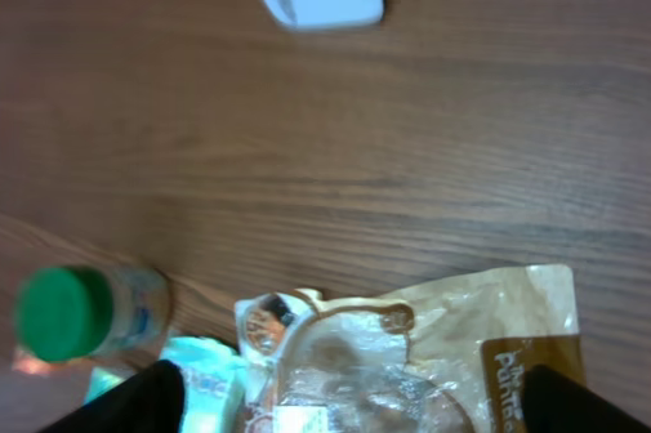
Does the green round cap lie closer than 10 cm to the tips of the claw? no
